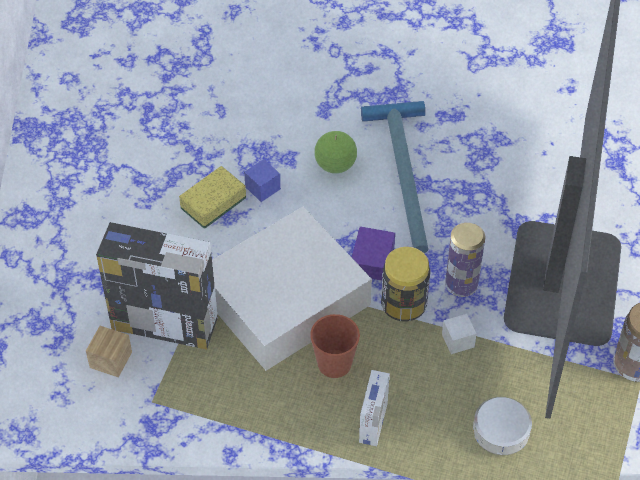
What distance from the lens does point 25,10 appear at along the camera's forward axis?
2.667 metres

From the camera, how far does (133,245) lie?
7.124 feet

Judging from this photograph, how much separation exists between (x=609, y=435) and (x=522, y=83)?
0.715 meters

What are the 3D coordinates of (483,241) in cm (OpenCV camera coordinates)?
(25.0, 0.2, 226.5)

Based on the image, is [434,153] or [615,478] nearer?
[615,478]

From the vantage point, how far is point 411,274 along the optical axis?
225.2cm

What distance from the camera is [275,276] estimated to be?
7.538ft

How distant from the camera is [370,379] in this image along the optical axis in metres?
2.168

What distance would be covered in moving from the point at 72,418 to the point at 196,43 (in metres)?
0.795

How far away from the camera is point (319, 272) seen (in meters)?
2.302

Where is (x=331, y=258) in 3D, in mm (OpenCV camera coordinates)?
(18, 29, 2318)

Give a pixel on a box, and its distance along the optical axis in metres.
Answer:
(374,408), 2.139 metres

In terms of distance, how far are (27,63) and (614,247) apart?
3.576ft

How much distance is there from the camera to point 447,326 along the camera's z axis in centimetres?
228.2

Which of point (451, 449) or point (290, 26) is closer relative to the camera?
point (451, 449)

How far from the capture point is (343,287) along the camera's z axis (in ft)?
7.497

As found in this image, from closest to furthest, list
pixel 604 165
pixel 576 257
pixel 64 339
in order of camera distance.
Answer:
pixel 576 257
pixel 64 339
pixel 604 165

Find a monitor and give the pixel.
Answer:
(570, 246)

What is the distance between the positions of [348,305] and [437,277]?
0.171 m
